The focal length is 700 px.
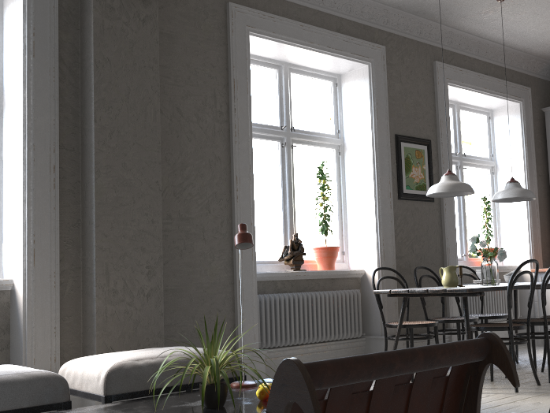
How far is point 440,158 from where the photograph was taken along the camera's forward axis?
22.5ft

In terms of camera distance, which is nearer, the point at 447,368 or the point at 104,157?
the point at 447,368

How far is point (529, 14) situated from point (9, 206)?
5020 millimetres

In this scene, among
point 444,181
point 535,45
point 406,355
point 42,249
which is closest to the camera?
point 406,355

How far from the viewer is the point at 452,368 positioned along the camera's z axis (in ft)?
4.25

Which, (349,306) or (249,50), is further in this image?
(349,306)

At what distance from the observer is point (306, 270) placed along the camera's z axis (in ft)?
20.1

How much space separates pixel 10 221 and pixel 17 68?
0.96 meters

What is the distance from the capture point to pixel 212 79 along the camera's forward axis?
17.3 feet

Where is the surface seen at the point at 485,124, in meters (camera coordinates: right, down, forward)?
(2.51, -0.97, 8.19)

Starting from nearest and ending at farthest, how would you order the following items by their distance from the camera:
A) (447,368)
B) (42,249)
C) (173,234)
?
(447,368) < (42,249) < (173,234)

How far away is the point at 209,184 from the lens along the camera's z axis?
516 centimetres

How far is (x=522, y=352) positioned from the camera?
23.0ft

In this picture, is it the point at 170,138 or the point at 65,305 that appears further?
the point at 170,138

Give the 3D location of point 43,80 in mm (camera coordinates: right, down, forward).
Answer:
(-1434, -780, 4436)

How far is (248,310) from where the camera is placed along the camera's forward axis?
522 centimetres

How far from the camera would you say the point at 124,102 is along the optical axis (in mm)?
4574

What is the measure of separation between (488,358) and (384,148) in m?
5.15

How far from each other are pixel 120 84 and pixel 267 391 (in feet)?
7.78

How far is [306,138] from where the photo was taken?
6299mm

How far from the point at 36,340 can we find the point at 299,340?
2.21m

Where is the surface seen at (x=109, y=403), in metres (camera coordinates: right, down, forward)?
(-0.78, 0.93, 3.35)

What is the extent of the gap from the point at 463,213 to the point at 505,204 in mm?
703
